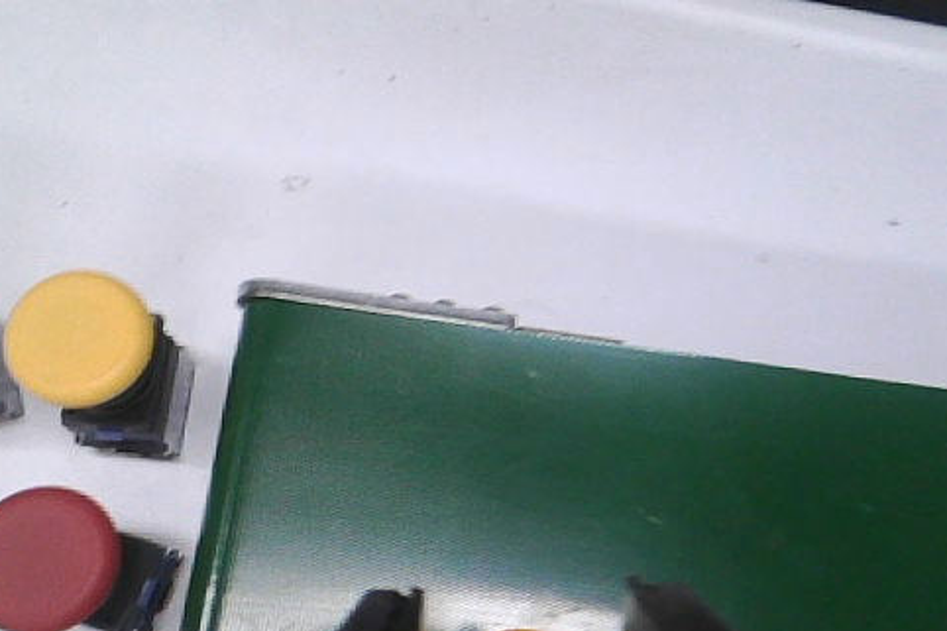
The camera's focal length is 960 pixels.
Measuring sideways from the red button near x=42, y=551, which edge of the frame, left or right, could a ruler reach in the shortest distance? -> Left.
If the screen darkens row by row starting at the top, which of the yellow cap near x=81, y=329 or the red button near x=42, y=551 goes dark first? -> The yellow cap.
If the red button near x=42, y=551 were pushed to the left in the image, would it end up nearer the photo's centre? -> No.
For the quickest grab of the yellow cap near x=81, y=329, should the gripper parked at the left or right edge of the picture be used? -> Left.
